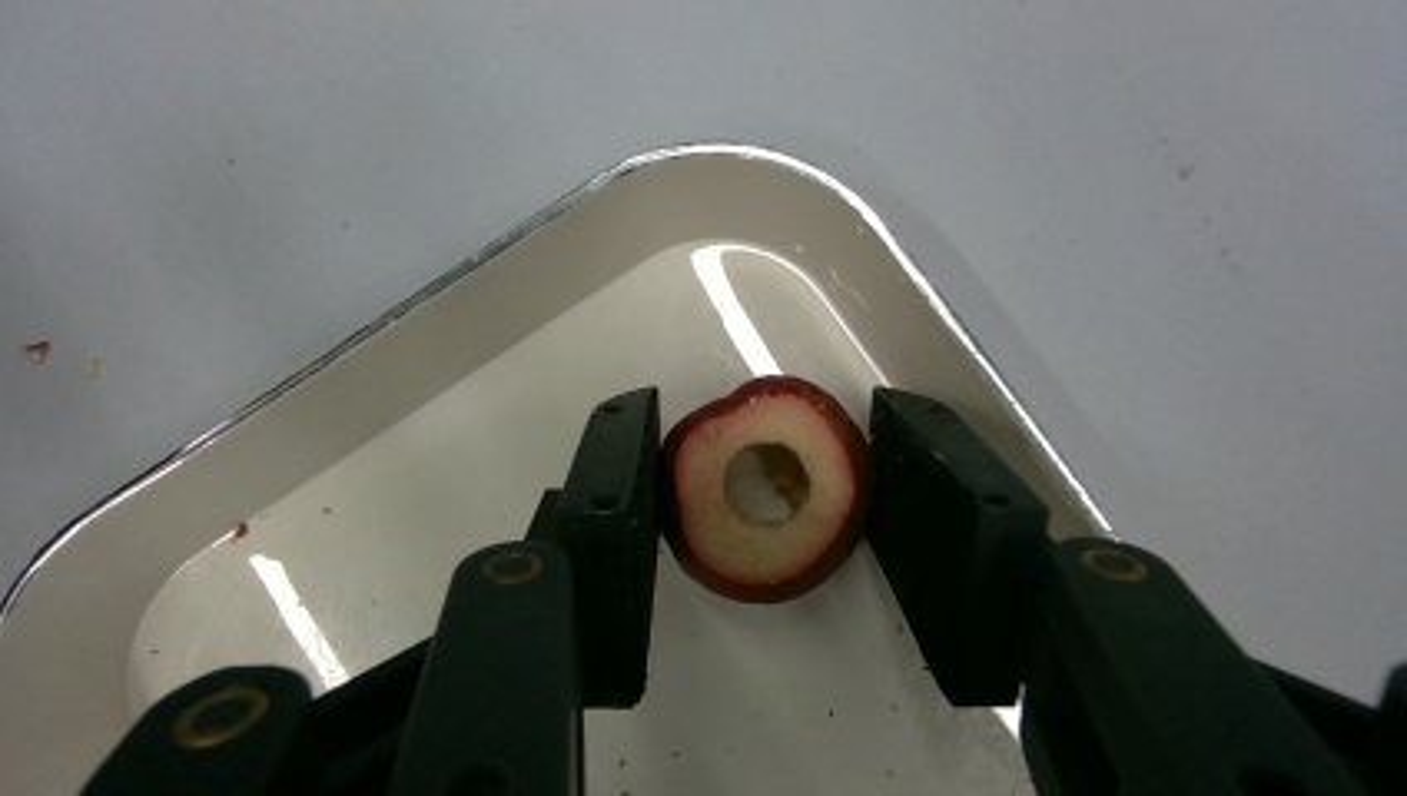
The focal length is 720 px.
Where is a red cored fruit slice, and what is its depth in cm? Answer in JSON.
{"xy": [764, 452], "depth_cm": 9.7}
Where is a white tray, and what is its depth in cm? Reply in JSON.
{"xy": [711, 273], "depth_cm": 12.1}
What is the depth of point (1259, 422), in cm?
11.1
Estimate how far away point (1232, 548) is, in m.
0.109
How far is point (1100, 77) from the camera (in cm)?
12.2
